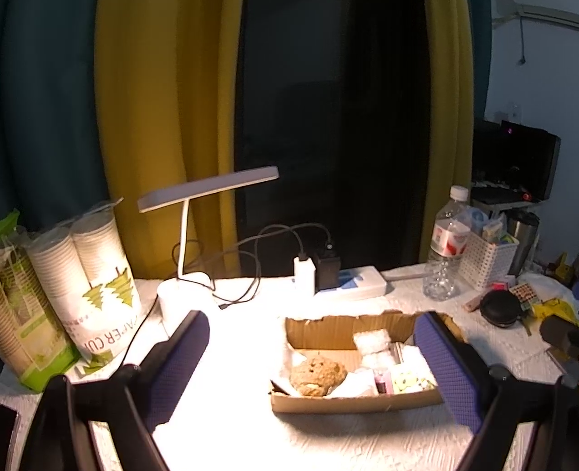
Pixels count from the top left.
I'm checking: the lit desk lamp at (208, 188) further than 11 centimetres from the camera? yep
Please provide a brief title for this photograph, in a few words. Lamplit Table with Open Snack Box
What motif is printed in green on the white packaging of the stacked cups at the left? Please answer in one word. Leaves
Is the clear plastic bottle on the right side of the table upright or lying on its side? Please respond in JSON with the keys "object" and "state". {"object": "plastic bottle", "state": "upright"}
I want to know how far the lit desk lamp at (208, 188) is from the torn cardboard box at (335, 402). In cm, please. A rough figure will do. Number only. 26
